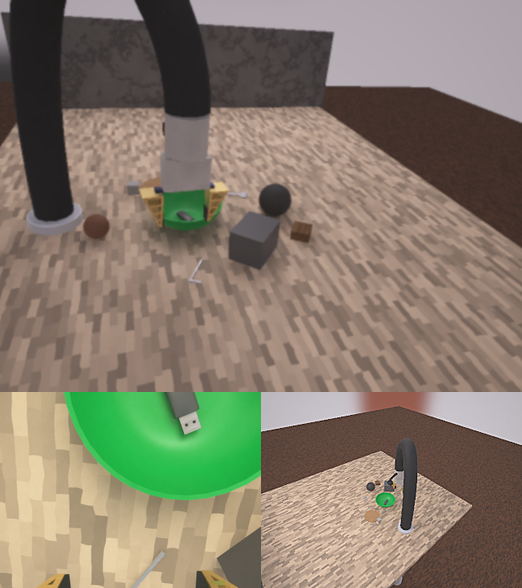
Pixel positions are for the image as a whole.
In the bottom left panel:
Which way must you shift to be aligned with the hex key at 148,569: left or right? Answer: Right
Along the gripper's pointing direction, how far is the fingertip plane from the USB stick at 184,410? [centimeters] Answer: Around 5.3 centimeters
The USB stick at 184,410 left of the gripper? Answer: No
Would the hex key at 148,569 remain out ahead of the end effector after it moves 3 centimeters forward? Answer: Yes
